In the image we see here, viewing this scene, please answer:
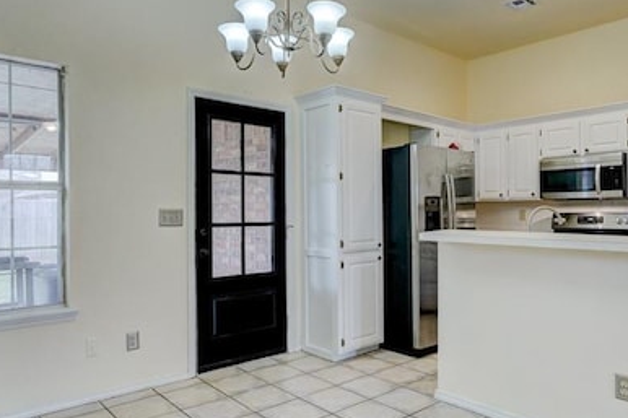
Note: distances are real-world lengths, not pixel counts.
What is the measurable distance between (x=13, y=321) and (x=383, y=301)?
2.81 meters

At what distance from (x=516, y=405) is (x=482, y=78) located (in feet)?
14.7

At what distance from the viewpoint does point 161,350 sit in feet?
12.0

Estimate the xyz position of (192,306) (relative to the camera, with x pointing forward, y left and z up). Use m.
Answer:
(3.79, 0.91, -0.75)

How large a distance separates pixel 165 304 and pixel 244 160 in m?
1.32

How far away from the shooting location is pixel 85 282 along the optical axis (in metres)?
3.33

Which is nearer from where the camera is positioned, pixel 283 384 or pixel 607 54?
pixel 283 384

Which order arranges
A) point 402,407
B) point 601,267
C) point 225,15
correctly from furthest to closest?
1. point 225,15
2. point 402,407
3. point 601,267

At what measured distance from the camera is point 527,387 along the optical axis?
2652 millimetres

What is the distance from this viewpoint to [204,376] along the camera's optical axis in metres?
3.75

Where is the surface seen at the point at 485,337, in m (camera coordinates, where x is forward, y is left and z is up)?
(2.87, -1.03, -0.77)

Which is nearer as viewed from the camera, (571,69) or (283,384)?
(283,384)

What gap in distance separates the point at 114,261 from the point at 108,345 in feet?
1.89

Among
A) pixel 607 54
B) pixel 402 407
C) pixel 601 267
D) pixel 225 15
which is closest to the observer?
pixel 601 267

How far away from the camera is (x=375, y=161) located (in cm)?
439

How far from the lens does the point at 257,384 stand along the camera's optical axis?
3.54 m

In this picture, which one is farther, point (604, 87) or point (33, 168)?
point (604, 87)

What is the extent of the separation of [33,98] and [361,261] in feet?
8.81

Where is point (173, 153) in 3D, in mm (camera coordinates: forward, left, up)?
(3717, 1026, 402)

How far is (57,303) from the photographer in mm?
3328

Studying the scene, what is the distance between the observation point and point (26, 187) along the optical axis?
3217 millimetres

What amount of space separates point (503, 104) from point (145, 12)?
13.5ft

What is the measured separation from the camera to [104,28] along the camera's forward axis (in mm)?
3467
